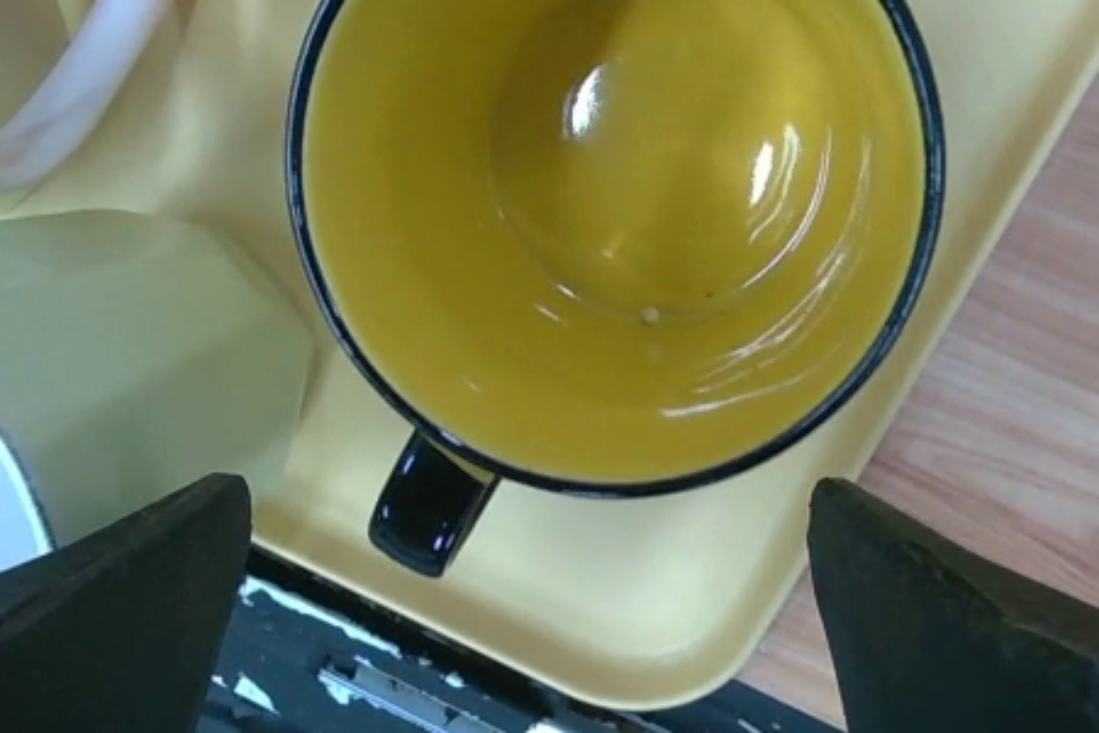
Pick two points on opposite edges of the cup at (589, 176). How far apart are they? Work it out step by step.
Real size ≈ 9.1 cm
Edge pixels: (301, 248), (938, 90)
Size in pixels = √((938 - 301)² + (248 - 90)²) = 656 px
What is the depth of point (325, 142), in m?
0.141
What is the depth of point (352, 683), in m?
0.265
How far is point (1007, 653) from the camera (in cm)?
8.4
